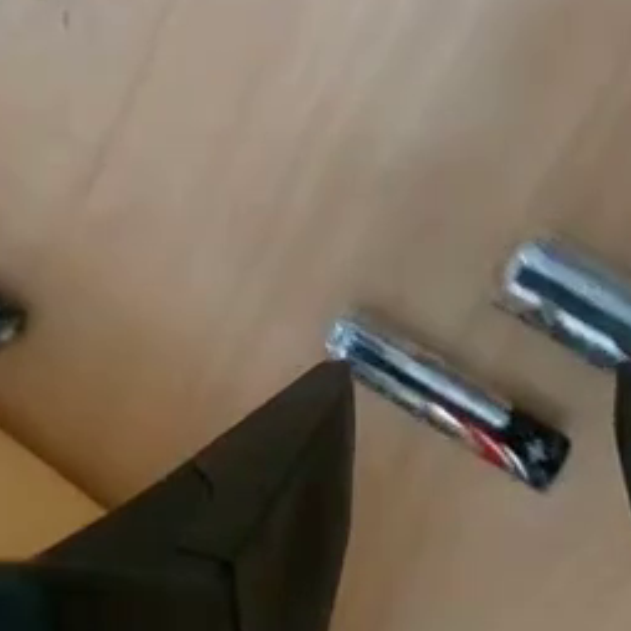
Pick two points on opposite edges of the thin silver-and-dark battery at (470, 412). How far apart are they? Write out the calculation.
Physical span: about 4.4 cm
Endpoints: (334, 328), (560, 468)
Apparent span = sqrt((560 - 334)^2 + (468 - 328)^2) = 266 px
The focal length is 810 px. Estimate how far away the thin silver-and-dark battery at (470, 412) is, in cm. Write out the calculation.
Distance = focal length * physical span / apparent span = 810 * 4.4 / 266 = 13.4 cm
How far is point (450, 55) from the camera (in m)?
0.124
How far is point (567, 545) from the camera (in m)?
0.140
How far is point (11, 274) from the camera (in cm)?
14.4
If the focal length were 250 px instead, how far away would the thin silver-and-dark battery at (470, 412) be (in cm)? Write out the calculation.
Distance = focal length * physical span / apparent span = 250 * 4.4 / 266 = 4.1 cm
